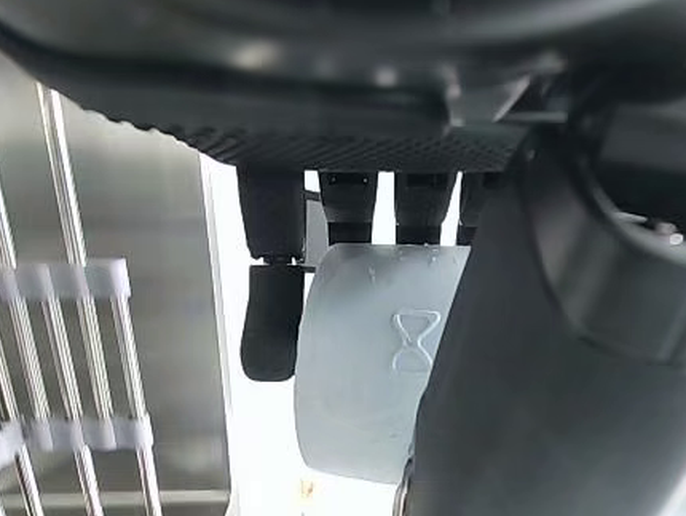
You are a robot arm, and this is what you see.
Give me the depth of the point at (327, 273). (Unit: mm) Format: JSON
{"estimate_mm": 129}
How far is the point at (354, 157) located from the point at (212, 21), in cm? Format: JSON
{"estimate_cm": 3.6}
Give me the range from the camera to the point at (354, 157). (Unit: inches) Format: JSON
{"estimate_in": 3.1}
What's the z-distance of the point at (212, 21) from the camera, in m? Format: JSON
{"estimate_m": 0.046}
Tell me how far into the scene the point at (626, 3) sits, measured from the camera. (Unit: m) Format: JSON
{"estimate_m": 0.039}
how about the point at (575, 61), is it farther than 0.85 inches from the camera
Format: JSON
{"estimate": true}
